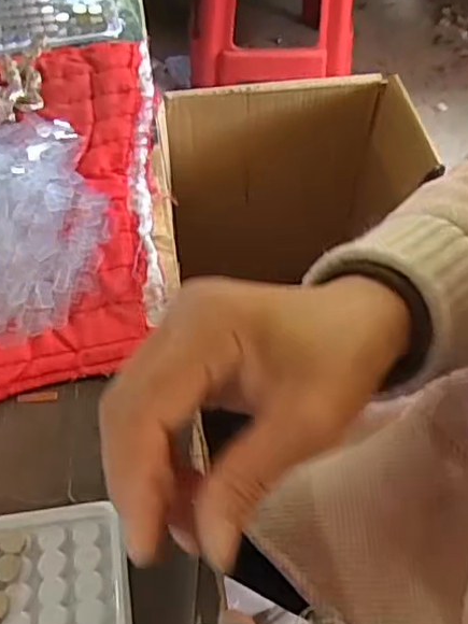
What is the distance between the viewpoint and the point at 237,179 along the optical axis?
0.932 metres

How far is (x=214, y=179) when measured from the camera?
0.923 meters

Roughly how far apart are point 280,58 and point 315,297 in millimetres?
1354

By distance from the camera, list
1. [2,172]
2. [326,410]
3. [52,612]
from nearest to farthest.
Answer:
1. [326,410]
2. [52,612]
3. [2,172]

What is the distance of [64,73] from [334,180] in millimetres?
546

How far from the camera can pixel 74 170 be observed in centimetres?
43.5

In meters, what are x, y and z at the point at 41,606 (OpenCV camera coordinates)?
(-0.084, 0.128, 0.270)

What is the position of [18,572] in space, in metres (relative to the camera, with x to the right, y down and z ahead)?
(-0.095, 0.115, 0.274)

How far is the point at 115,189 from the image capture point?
0.428 meters

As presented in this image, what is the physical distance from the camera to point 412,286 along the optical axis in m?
0.263

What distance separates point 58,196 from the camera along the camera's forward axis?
0.419 metres

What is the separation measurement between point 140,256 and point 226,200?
569 mm

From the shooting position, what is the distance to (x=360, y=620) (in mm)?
347

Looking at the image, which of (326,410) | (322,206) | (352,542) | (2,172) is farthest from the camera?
(322,206)

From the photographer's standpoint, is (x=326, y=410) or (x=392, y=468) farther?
(x=392, y=468)

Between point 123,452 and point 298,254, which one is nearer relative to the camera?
point 123,452

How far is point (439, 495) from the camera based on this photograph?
0.380 metres

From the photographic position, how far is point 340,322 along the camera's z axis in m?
0.229

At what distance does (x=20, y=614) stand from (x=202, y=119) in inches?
28.02

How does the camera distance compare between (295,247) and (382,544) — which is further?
(295,247)

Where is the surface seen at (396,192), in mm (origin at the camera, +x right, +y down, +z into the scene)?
(245, -182, 988)

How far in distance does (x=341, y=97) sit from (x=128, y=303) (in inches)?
23.84

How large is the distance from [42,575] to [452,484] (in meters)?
0.238
